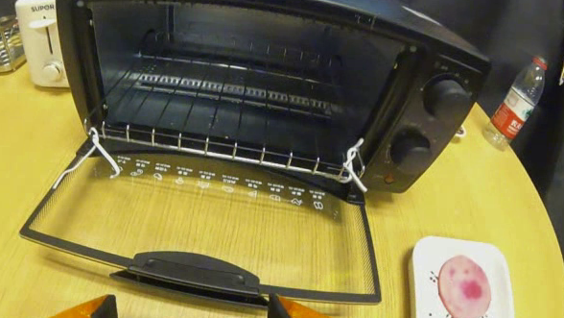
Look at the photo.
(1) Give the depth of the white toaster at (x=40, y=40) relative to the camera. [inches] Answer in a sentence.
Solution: In this image, the depth of the white toaster at (x=40, y=40) is roughly 11.1 inches.
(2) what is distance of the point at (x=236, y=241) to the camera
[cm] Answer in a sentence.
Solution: The z-distance from the camera to the point at (x=236, y=241) is 24.5 centimeters.
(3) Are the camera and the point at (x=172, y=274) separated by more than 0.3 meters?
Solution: No
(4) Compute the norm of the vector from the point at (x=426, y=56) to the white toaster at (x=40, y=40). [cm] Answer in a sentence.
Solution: In the real scene, the point at (x=426, y=56) and the white toaster at (x=40, y=40) are separated by 42.9 centimeters, point to point.
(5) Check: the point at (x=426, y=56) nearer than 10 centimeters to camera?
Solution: No
